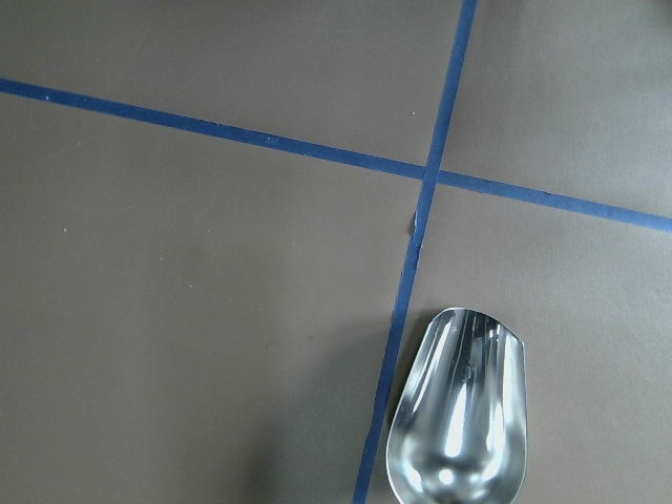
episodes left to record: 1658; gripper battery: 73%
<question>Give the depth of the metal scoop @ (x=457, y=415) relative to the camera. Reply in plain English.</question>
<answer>It's about 35.2cm away.</answer>
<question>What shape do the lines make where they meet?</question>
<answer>They make a cross.</answer>
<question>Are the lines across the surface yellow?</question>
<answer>No, they're blue.</answer>
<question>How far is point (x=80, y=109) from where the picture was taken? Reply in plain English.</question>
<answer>The depth is 35.4cm.</answer>
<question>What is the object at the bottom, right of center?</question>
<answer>A shiny metal scoop.</answer>
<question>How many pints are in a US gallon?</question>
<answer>There are 8 pints in a US gallon.</answer>
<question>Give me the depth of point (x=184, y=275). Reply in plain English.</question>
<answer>About 36.2cm from the camera.</answer>
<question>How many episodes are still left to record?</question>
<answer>There are 1658 episodes left to record.</answer>
